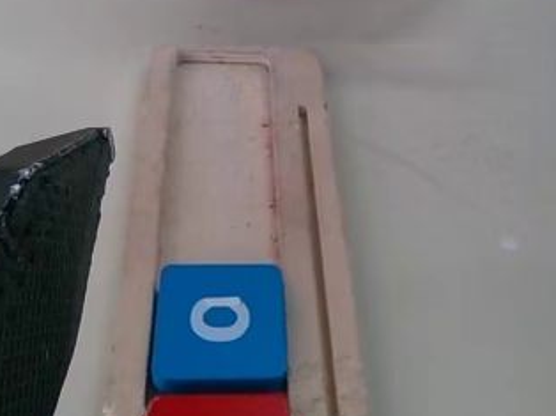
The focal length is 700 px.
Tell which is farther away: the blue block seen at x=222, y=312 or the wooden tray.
The wooden tray.
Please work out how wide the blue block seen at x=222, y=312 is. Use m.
0.031 meters.
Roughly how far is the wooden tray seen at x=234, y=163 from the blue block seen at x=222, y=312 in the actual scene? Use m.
0.053 meters.
